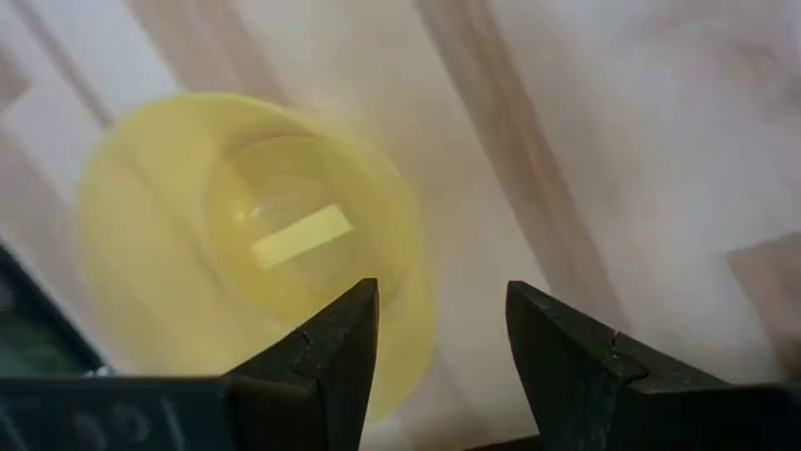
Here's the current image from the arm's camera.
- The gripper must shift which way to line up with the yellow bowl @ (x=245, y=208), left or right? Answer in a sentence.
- In this image, the yellow bowl @ (x=245, y=208) sits on the gripper's left.
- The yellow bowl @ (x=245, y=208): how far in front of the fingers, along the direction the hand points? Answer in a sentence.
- In the gripper's forward direction, the gap from the tips to the yellow bowl @ (x=245, y=208) measures 0.068 m.
